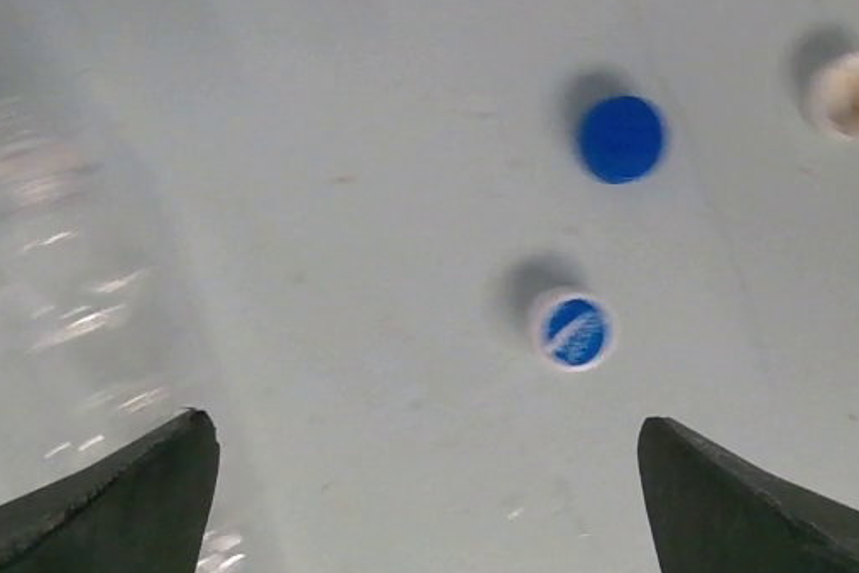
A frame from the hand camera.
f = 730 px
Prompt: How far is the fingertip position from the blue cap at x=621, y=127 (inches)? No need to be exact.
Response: 6in

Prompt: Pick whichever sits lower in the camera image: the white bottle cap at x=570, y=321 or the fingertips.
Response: the fingertips

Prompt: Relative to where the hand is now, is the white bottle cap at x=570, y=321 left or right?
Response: right

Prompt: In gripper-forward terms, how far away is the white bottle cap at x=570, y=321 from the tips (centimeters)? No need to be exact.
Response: 9cm

